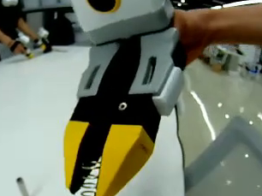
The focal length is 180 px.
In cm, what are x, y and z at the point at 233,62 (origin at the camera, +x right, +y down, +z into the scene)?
(331.3, -117.7, 508.8)

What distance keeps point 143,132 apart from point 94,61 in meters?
0.082

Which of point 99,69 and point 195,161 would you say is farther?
point 195,161

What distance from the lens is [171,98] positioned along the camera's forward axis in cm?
11.2

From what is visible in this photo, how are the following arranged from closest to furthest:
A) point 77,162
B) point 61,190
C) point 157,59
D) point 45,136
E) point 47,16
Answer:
point 77,162, point 157,59, point 61,190, point 45,136, point 47,16

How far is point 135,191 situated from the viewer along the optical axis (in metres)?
0.286

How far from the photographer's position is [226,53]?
16.418 feet

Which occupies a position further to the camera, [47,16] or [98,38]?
[47,16]

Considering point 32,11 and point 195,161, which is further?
point 32,11

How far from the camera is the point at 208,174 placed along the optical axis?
308 millimetres

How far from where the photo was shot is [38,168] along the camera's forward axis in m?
0.294

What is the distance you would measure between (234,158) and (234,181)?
41mm

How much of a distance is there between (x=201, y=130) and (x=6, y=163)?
6.990 feet

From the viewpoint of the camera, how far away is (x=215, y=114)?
2.563 meters

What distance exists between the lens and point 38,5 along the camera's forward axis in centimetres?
212.4

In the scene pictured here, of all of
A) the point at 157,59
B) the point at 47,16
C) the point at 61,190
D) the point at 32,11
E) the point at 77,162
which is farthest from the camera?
the point at 47,16

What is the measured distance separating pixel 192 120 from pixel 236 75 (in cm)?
424.7

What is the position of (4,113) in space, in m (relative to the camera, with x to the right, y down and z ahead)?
(-0.380, 0.038, 0.451)

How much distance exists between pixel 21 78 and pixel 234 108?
3263 mm

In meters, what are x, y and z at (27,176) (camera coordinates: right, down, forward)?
(-0.185, 0.143, 0.268)

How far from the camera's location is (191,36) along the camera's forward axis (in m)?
0.181

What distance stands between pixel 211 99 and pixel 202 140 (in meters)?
1.413

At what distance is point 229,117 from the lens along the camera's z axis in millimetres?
2528
